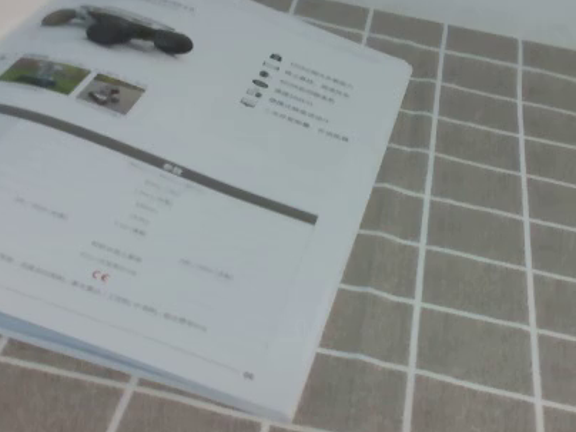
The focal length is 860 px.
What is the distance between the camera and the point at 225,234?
1.193 feet

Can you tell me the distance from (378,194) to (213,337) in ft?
0.422

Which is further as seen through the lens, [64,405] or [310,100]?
[310,100]

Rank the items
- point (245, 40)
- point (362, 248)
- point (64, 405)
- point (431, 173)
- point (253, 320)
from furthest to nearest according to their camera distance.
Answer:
point (245, 40) → point (431, 173) → point (362, 248) → point (253, 320) → point (64, 405)

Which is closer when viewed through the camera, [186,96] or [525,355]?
[525,355]

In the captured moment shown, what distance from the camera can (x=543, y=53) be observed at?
55.3 cm

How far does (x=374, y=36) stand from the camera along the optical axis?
536mm

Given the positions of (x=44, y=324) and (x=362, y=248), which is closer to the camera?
(x=44, y=324)

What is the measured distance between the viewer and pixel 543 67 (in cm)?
53.7

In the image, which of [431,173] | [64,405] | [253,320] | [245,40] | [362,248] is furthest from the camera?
[245,40]

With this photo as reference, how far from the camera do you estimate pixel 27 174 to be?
1.196 ft

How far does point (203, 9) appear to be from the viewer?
50.9cm

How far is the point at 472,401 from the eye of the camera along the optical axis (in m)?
0.318

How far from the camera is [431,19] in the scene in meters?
0.566

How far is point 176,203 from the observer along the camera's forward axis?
0.371m

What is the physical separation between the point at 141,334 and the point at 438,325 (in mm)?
119

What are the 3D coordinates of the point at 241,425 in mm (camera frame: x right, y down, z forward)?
(-16, 72, 294)

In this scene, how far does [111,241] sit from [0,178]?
0.056 meters

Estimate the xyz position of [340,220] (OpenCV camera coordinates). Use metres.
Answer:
(0.023, 0.002, 0.389)

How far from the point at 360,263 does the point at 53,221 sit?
0.419ft

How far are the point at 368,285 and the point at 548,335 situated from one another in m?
0.076

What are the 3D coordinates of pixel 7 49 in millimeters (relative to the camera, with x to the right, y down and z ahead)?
(-141, -84, 447)

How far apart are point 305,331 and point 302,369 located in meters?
0.019
